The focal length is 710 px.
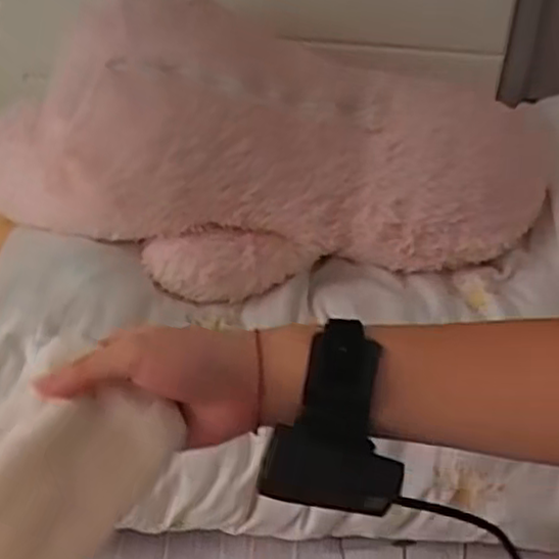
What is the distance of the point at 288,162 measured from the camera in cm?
79.8

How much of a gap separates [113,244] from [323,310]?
253 millimetres

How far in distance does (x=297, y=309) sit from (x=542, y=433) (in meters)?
0.48

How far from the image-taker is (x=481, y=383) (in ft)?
1.22

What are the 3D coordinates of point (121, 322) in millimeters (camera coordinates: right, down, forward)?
(-170, 46, 762)

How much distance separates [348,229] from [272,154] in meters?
0.14

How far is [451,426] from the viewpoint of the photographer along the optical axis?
1.233ft

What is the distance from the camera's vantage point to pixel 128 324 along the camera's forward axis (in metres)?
0.77

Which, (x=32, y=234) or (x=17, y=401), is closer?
(x=17, y=401)

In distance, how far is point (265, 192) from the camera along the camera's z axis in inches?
31.27

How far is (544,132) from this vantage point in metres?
1.01

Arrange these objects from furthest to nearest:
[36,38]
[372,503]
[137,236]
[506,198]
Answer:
1. [36,38]
2. [506,198]
3. [137,236]
4. [372,503]

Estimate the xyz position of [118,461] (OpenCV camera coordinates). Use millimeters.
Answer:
(-82, 93, 363)

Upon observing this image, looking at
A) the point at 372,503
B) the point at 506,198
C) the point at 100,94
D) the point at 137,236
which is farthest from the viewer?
the point at 506,198

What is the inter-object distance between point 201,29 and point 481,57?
0.50 metres

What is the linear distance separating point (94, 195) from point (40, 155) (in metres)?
0.08

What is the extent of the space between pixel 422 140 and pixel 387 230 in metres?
0.11

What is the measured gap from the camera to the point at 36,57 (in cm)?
108.4

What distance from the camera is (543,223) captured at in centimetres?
91.6

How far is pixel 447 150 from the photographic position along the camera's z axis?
2.733 feet

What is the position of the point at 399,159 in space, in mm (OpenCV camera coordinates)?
(141, -141, 839)

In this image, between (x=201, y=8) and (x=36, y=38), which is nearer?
(x=201, y=8)
